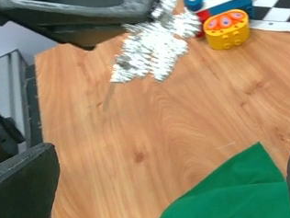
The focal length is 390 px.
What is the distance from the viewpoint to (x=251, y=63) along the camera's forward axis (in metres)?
0.52

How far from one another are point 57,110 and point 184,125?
0.694 ft

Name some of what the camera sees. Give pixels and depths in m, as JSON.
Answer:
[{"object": "brooch", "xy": [155, 39], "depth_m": 0.147}]

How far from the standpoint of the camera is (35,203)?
13.0 cm

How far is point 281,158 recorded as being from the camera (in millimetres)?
403

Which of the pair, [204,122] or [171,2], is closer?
[171,2]

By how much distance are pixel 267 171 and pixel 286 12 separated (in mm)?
295

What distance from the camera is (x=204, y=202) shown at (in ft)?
1.14

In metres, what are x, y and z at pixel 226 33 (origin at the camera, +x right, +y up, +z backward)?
(0.115, 0.105, -0.542)

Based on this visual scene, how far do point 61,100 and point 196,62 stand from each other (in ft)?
0.69

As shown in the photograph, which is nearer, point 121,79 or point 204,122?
point 121,79

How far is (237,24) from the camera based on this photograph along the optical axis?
0.54 meters

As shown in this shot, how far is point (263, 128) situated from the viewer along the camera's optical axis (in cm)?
43.9

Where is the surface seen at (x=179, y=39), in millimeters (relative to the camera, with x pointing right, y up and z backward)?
(13, 24, -139)

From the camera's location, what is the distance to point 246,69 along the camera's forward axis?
0.52 m

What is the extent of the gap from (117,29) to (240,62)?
385 millimetres

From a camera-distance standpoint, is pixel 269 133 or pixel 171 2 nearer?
pixel 171 2

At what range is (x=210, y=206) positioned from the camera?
13.36 inches
